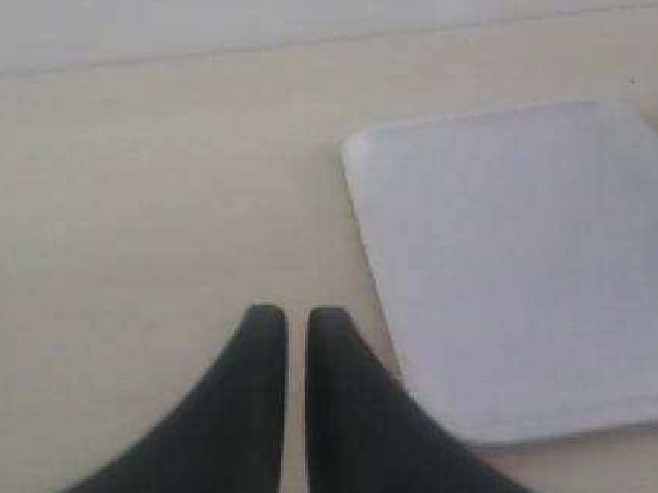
Which one's nearer, the white tray near (x=554, y=252) or pixel (x=437, y=370)? -> Pixel (x=437, y=370).
Find the depth of pixel (x=393, y=145). Measure in centimeters. -> Approximately 50.2 centimeters.
I need to know which of pixel (x=81, y=360) and pixel (x=284, y=171) is farther from the camera. -> Pixel (x=284, y=171).
Quick one: depth of pixel (x=480, y=162)? Measure in centimeters. -> Approximately 48.0 centimeters.
Work out whether pixel (x=412, y=57) or pixel (x=503, y=170) is the more distant one. -> Pixel (x=412, y=57).
How far is pixel (x=284, y=171) from the white tray near (x=554, y=252)? Measure in centimeters. -> Approximately 18.0 centimeters.
